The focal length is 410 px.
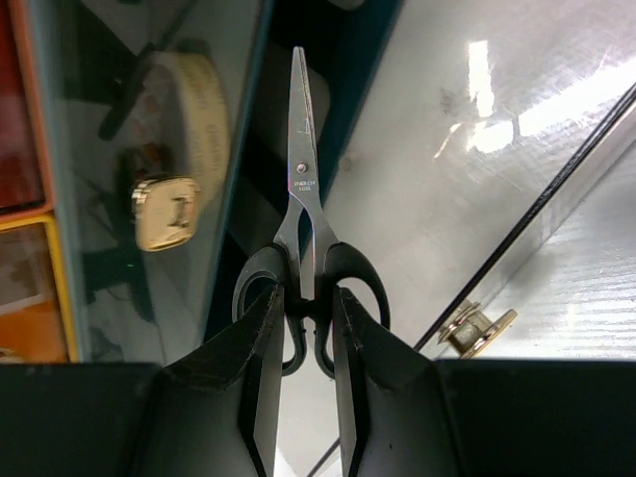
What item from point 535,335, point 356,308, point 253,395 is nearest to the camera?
point 253,395

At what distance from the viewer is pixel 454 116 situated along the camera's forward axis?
198mm

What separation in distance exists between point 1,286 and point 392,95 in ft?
0.676

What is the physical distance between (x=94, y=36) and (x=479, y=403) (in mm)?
165

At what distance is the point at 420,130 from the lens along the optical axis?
0.700 ft

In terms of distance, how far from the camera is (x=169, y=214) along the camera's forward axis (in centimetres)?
17.4

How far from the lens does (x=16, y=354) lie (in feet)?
0.630

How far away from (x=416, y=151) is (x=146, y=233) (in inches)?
5.52

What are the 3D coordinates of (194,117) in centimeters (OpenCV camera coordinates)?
(-5.4, -5.2, 17.6)

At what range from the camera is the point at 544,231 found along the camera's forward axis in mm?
180

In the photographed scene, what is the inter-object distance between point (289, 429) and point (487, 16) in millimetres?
381

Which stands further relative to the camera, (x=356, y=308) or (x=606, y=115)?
(x=606, y=115)

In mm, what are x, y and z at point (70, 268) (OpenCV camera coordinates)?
(-110, 13, 178)

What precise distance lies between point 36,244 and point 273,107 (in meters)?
0.180

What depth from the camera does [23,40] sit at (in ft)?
0.395

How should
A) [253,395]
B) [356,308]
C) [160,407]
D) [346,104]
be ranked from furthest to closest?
1. [346,104]
2. [356,308]
3. [253,395]
4. [160,407]

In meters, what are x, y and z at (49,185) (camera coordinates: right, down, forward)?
(-0.099, -0.019, 0.148)

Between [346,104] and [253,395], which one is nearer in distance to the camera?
[253,395]

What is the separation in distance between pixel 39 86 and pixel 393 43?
16.2cm

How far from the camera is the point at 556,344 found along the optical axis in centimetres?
18.8

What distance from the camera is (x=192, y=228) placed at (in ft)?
0.612

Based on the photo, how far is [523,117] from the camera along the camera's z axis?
0.175 meters

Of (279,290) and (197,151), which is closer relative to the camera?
(279,290)
